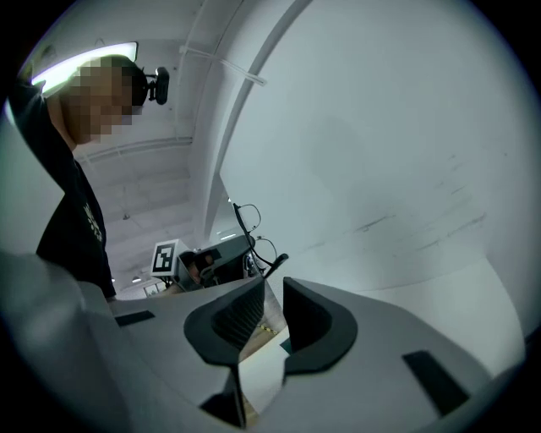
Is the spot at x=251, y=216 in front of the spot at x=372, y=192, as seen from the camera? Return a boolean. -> false
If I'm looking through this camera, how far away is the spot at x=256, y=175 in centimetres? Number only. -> 86.5
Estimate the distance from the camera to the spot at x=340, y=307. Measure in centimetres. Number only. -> 6.0
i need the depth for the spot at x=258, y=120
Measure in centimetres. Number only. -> 70.9
